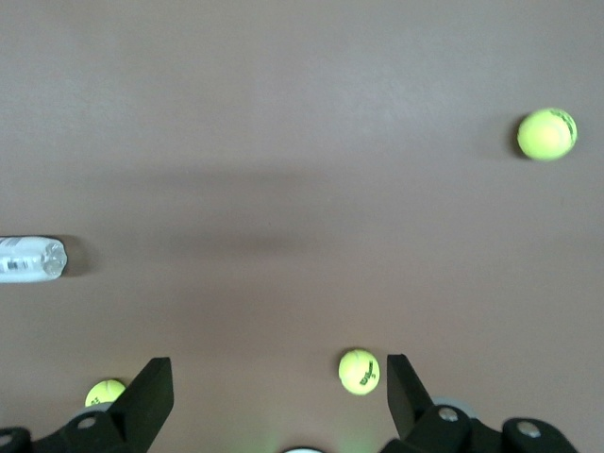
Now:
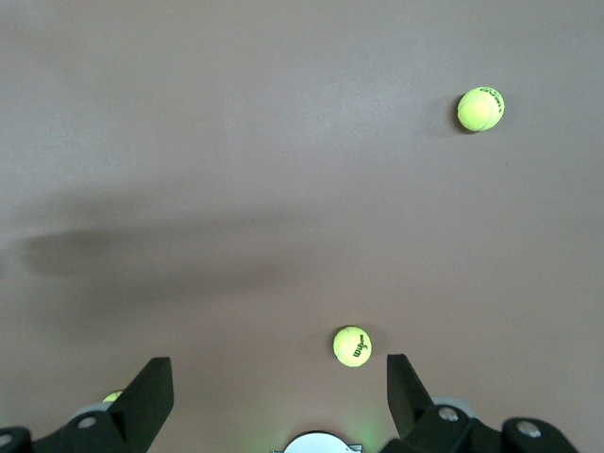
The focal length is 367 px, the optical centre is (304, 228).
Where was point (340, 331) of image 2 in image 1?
[347, 353]
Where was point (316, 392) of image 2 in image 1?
[314, 409]
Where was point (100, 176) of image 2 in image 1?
[109, 154]
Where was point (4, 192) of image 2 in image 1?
[6, 159]
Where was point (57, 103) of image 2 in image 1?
[69, 68]
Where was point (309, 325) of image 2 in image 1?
[315, 341]
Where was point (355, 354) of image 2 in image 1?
[361, 382]
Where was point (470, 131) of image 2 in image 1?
[529, 158]
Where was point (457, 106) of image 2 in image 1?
[518, 126]
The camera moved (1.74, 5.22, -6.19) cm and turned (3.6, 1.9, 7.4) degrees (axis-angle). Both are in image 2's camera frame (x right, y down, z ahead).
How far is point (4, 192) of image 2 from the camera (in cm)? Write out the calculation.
Same point in image 1: (6, 159)
Lens distortion: small
With the camera's turn undone = (6, 159) rotated by (-3.6, -1.9, -7.4) degrees = (-18, 221)
Disparity in y = 221 − 192 = 29 px
Pixels from centre = 221 − 228 = -7 px
Depth = (focal length × move down − pixels from centre × move ahead) / disparity = (367 × 5.22 − (-7) × (-6.19)) / 29 = (1915.74 − 43.33) / 29 = 1872.41 / 29 = 64.6 cm
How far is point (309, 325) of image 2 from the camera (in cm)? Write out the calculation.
Same point in image 1: (315, 341)
Lens distortion: small
With the camera's turn undone = (315, 341) rotated by (-3.6, -1.9, -7.4) degrees = (319, 365)
Disparity in y = 365 − 325 = 40 px
Pixels from centre = 365 − 228 = 137 px
Depth = (focal length × move down − pixels from centre × move ahead) / disparity = (367 × 5.22 − 137 × (-6.19)) / 40 = (1915.74 − (-848.03)) / 40 = 2763.77 / 40 = 69.1 cm
